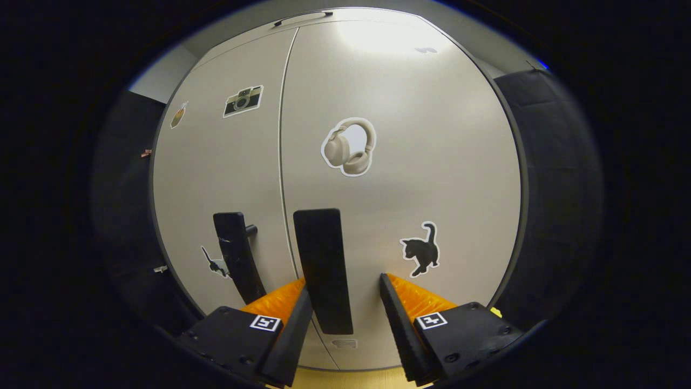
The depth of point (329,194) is 13.6 cm.
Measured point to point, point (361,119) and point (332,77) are 6.2 cm apart.
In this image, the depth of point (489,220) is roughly 13.2 cm.
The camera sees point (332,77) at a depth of 12.6 cm.
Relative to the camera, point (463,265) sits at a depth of 13.8 cm.
